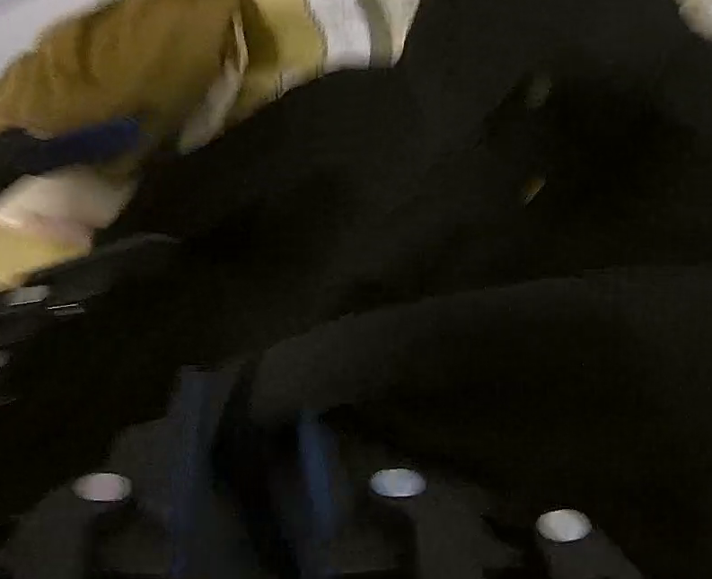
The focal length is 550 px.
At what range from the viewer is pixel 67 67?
358 mm

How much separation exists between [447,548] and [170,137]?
0.336 meters

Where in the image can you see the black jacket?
(552,220)

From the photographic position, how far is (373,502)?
9.0 cm

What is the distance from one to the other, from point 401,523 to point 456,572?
1.5 centimetres

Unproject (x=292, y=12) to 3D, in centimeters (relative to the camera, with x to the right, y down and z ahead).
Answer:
(-4.4, -22.2, 40.4)

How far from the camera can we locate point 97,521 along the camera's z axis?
0.076 meters

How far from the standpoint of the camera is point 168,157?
0.344m

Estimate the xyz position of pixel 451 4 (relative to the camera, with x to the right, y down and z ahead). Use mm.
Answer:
(58, -153, 273)

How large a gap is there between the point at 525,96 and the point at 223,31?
25.0 cm

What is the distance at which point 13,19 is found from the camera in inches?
23.79

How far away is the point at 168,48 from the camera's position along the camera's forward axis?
356mm

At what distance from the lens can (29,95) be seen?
364 millimetres

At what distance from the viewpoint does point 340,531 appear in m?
0.086
